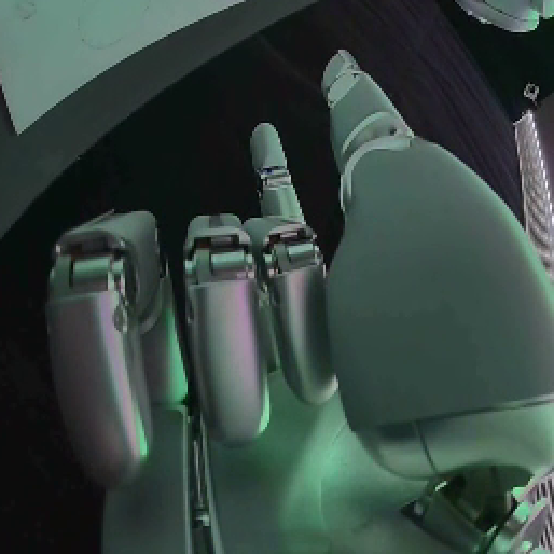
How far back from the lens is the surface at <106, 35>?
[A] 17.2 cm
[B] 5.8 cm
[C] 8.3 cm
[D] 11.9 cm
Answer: A
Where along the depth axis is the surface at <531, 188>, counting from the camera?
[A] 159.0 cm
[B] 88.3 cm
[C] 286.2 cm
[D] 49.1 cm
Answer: A
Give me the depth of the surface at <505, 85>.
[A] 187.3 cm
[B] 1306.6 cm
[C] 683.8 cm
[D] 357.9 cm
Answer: A
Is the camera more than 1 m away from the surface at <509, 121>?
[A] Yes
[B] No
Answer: A
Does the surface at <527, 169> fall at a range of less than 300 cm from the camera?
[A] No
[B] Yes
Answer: B
